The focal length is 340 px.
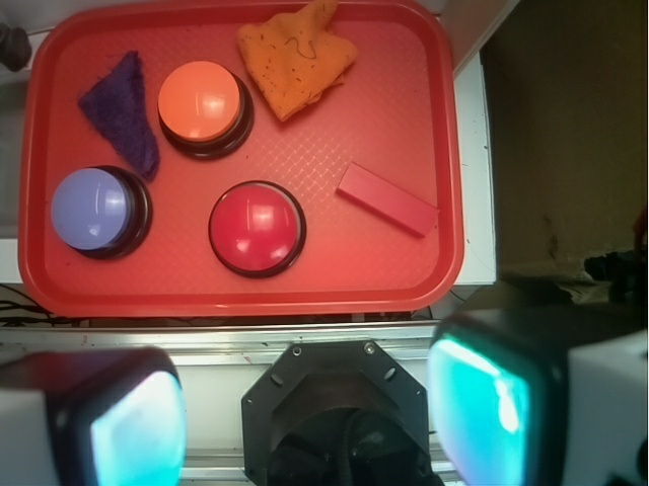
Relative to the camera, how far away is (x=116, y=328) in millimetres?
309

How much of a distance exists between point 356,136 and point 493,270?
191mm

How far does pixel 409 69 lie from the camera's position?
0.324 meters

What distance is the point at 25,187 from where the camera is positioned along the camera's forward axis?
308 mm

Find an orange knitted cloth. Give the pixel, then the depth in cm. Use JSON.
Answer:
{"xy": [296, 56], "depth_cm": 30.0}

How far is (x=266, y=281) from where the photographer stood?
0.312 m

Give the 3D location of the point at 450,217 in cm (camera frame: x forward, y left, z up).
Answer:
(30.6, -13.1, 2.8)

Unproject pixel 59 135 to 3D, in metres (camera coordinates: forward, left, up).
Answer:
(0.321, 0.253, 0.115)

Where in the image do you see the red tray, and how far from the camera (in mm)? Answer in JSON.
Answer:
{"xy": [406, 274], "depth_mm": 315}

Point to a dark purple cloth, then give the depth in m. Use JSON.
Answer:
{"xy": [122, 106], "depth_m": 0.307}

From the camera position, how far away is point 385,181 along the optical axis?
29.8 cm

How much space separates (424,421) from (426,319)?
0.291 feet

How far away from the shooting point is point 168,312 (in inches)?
11.85

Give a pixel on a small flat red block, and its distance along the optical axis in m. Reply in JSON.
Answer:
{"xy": [386, 198], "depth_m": 0.298}

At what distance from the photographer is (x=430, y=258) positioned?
31.7cm

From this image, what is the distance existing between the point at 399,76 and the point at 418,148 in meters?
0.075

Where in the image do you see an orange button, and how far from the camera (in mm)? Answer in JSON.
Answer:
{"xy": [203, 102], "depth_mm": 287}

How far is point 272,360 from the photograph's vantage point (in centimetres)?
29.6

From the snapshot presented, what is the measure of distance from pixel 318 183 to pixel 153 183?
15.9 centimetres

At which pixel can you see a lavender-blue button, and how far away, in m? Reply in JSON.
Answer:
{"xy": [95, 209], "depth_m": 0.285}
